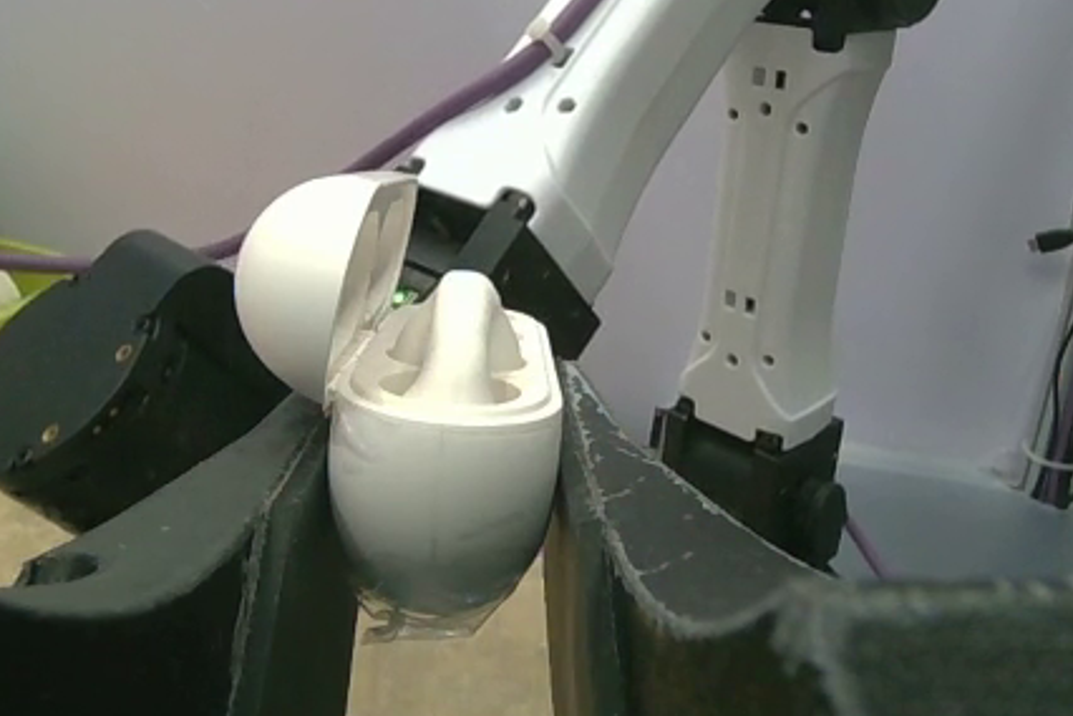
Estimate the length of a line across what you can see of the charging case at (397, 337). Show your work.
Actual size ≈ 5.2 cm
Opposite edges: (325, 176), (510, 588)
Apparent size = √((510 − 325)² + (588 − 176)²) = 452 px
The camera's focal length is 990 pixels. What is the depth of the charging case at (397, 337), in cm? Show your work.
Distance from the camera = focal length × actual size / apparent size = 990 × 5.2 / 452 = 11.4 cm
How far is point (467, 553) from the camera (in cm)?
9.8
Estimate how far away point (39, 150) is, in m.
0.863
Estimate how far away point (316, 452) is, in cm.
10.6
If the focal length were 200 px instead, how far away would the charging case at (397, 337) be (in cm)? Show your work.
Distance from the camera = focal length × actual size / apparent size = 200 × 5.2 / 452 = 2.3 cm
